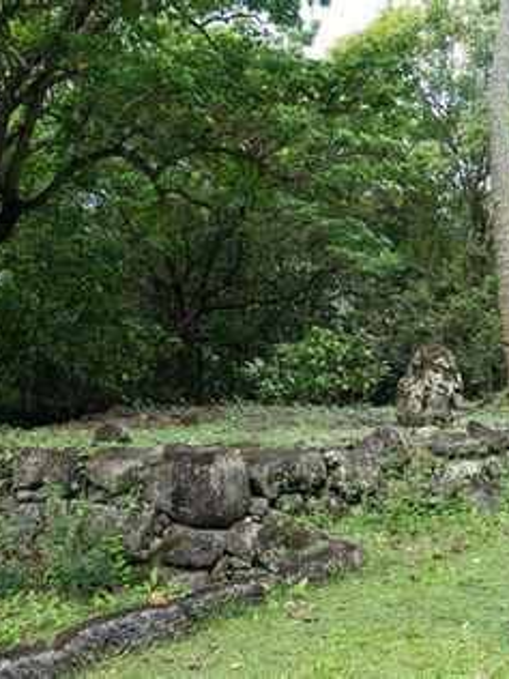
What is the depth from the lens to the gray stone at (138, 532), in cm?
557.8
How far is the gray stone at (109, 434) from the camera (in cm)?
656.6
